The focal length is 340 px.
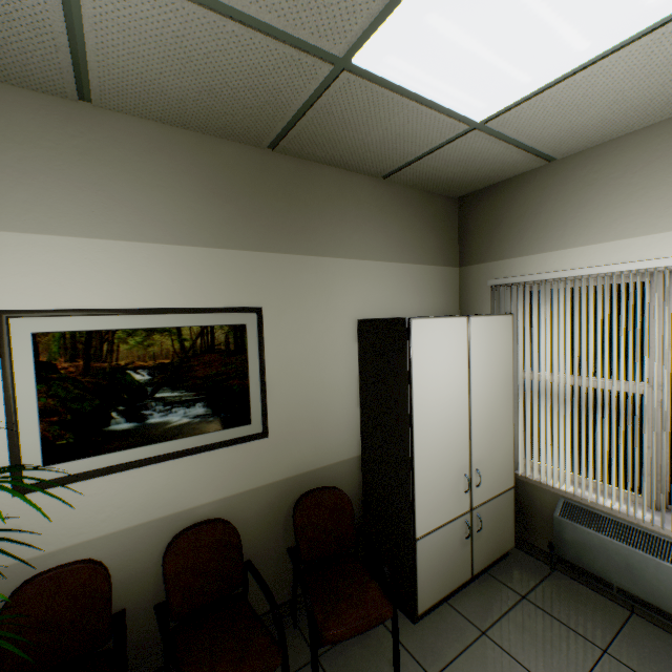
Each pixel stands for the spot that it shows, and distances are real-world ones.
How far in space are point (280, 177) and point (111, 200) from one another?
41.2 inches

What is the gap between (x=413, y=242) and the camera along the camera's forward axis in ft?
10.0

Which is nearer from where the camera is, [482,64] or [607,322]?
[482,64]

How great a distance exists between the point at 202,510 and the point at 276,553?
0.68 m

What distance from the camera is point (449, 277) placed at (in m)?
3.34

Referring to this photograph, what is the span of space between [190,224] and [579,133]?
2568 millimetres

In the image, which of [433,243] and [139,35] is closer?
[139,35]

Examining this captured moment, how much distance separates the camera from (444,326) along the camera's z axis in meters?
2.35

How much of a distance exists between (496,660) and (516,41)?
10.9 ft

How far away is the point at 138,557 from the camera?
1925 mm

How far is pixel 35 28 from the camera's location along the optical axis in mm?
1293

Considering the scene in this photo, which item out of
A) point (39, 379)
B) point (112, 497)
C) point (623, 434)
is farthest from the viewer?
point (623, 434)

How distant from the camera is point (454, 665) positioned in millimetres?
2049

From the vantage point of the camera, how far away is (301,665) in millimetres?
2082

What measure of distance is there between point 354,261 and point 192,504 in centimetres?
203

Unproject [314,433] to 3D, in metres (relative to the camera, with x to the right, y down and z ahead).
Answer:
(-0.16, 0.73, 2.54)

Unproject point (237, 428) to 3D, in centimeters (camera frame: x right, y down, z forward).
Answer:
(-65, 61, 221)

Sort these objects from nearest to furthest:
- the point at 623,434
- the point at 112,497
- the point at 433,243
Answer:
the point at 112,497 < the point at 623,434 < the point at 433,243

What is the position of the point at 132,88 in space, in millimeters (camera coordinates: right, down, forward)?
(-991, -1207, 1640)

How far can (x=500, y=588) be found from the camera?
261cm

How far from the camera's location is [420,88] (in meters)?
1.71

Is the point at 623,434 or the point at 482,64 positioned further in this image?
the point at 623,434

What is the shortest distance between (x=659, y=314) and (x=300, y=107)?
103 inches
